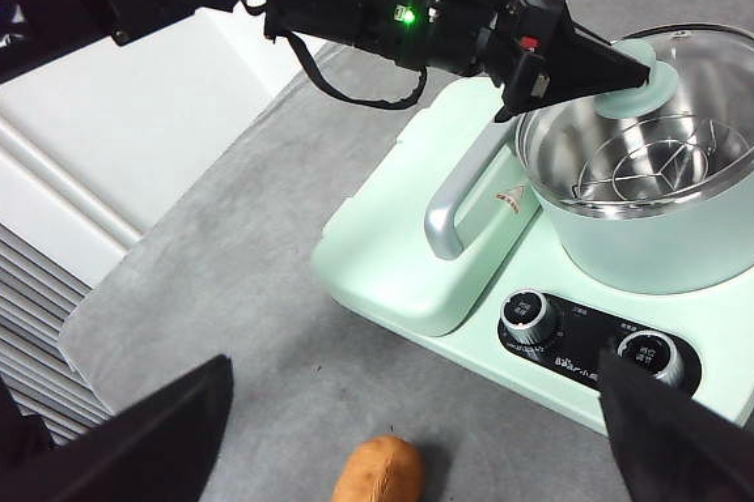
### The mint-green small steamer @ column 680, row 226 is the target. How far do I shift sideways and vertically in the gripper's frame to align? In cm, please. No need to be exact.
Move the gripper 14 cm right and 4 cm down.

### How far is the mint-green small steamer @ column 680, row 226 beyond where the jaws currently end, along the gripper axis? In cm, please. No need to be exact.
I'd say 20 cm.

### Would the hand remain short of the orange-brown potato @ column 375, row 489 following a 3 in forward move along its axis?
yes

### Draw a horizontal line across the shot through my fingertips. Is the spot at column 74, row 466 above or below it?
In the shot, the spot at column 74, row 466 is below the fingertips.

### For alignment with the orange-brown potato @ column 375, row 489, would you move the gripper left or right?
That's left.

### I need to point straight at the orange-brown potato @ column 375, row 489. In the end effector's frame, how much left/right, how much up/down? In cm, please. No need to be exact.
The alignment correction needed for the orange-brown potato @ column 375, row 489 in the gripper's own frame is 3 cm left and 23 cm down.

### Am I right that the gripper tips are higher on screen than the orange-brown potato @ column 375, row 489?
Yes.

